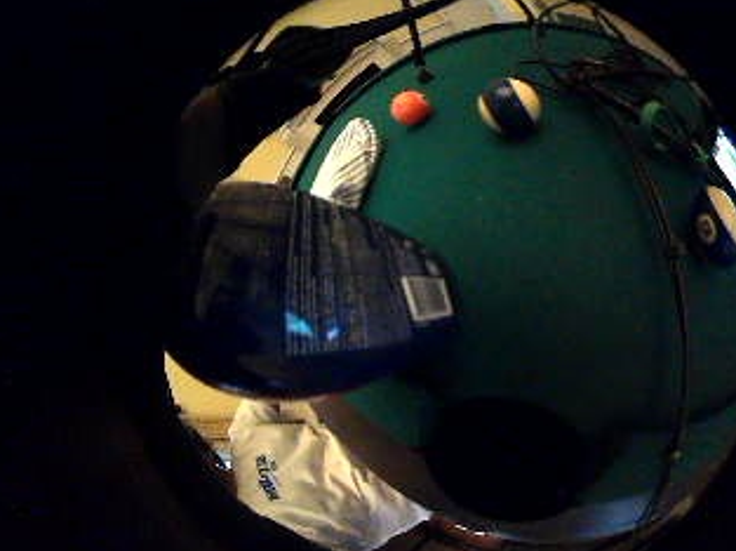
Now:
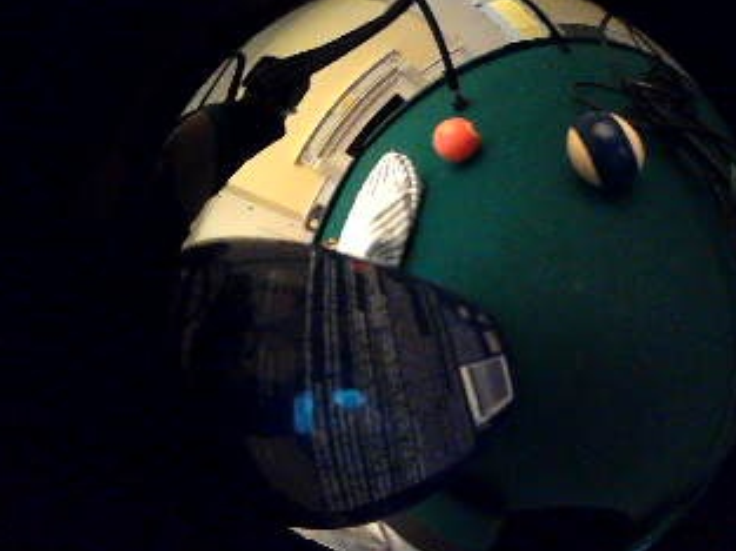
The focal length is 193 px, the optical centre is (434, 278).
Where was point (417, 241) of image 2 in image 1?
[373, 187]
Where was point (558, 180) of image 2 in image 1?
[480, 133]
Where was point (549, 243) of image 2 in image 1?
[465, 175]
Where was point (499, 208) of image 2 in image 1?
[435, 156]
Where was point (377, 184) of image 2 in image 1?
[343, 144]
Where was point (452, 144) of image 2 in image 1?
[406, 112]
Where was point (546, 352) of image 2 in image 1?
[459, 246]
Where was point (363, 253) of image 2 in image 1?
[329, 195]
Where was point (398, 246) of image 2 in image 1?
[358, 191]
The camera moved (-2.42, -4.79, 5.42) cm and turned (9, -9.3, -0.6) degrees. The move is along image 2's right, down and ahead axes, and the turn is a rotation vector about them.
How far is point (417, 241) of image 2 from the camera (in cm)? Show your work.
Same point in image 1: (373, 187)
Lens distortion: too large to triangulate
Estimated depth ≈ 24.4 cm
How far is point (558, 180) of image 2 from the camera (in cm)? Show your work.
Same point in image 1: (480, 133)
Lens distortion: too large to triangulate
Estimated depth ≈ 12.8 cm
